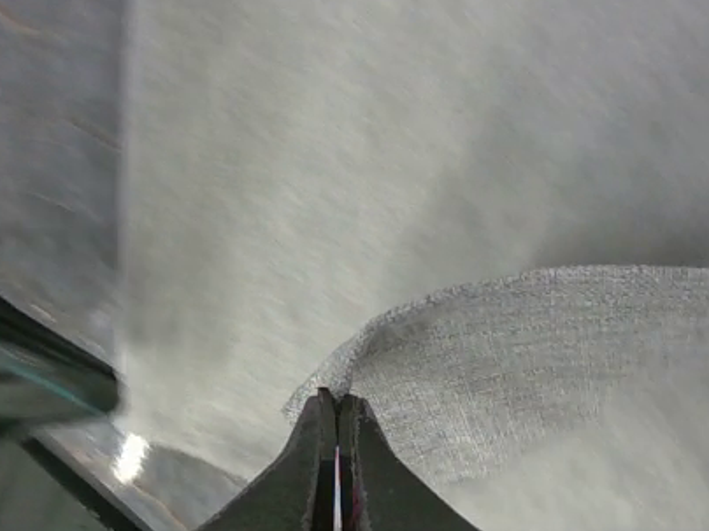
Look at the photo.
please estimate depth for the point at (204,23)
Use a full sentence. The estimated depth of the point at (204,23) from the camera is 23.7 cm.
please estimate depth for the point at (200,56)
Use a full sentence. The estimated depth of the point at (200,56) from the camera is 24.1 cm.
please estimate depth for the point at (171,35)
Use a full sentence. The estimated depth of the point at (171,35) from the camera is 24.5 cm.
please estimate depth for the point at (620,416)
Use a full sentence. The estimated depth of the point at (620,416) from the camera is 19.1 cm.
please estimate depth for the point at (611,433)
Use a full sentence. The estimated depth of the point at (611,433) from the camera is 19.4 cm.
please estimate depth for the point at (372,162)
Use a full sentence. The estimated depth of the point at (372,162) from the camera is 21.4 cm.
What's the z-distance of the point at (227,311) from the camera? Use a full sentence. The distance between the lens and the point at (227,311) is 25.9 cm.
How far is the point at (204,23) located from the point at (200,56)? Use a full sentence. Going straight from the point at (204,23) to the point at (200,56) covers 1.1 cm.
